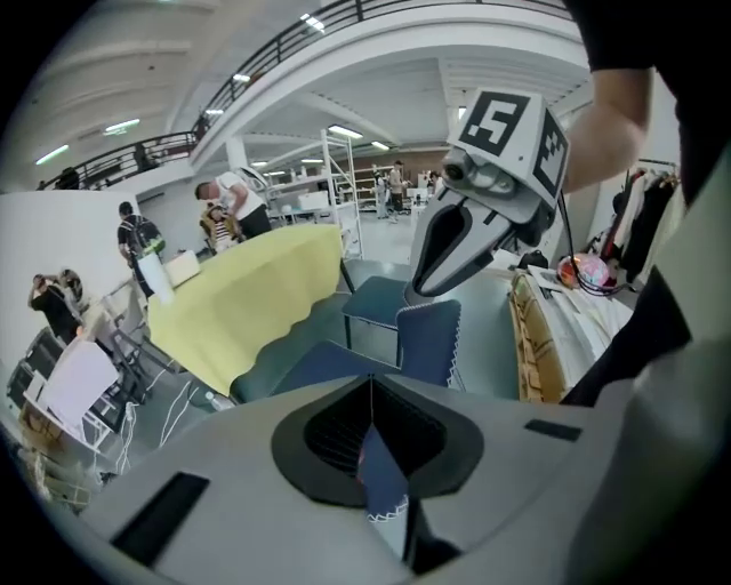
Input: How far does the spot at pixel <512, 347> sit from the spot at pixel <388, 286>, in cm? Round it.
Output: 101
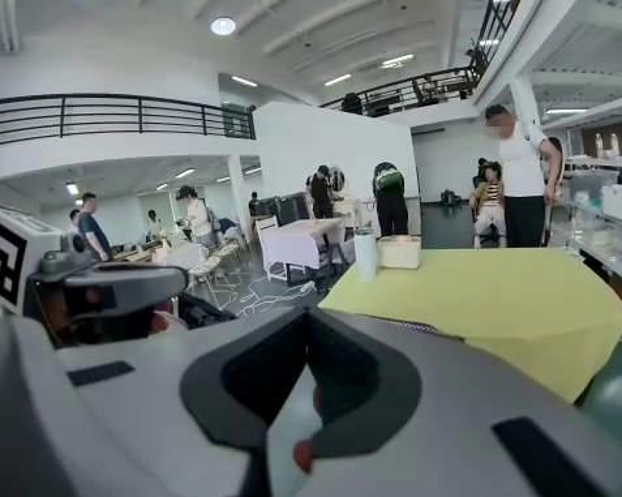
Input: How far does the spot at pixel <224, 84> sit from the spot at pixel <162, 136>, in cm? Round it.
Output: 397
